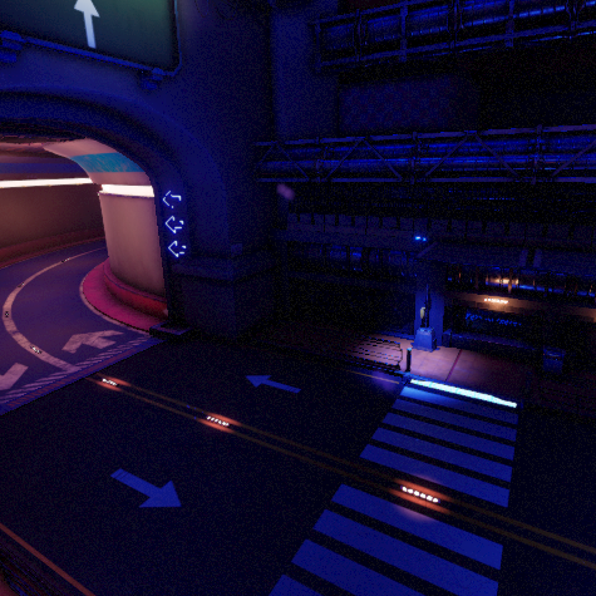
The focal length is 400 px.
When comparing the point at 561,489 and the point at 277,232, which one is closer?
the point at 561,489

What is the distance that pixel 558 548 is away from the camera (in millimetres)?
10080

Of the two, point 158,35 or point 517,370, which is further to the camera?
point 517,370

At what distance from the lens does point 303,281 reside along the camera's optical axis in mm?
25136

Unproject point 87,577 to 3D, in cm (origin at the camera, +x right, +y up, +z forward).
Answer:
(-496, -660, 1042)

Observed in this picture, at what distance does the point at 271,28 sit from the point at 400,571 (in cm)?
2502

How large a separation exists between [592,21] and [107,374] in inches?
1049

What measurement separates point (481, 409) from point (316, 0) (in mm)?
22776

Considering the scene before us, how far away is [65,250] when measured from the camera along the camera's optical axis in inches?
2040

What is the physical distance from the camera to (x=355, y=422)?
15486 millimetres

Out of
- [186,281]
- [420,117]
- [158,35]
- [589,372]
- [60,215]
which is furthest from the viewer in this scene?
[60,215]

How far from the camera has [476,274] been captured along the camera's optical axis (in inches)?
747

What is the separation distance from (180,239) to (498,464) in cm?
1914

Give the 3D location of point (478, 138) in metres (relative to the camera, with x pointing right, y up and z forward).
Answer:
(7.55, 6.66, 15.82)

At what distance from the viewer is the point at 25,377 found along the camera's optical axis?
20.3m

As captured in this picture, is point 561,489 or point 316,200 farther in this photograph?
point 316,200

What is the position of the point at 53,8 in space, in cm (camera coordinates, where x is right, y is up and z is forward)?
(-756, 902, 1249)

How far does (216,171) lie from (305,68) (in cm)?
846

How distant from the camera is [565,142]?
49.8ft

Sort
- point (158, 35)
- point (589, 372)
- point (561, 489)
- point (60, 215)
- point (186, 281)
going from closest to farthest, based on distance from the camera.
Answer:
point (561, 489)
point (158, 35)
point (589, 372)
point (186, 281)
point (60, 215)

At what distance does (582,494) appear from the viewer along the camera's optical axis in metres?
11.6

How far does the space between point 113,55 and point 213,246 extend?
1013 cm

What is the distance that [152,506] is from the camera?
1234cm
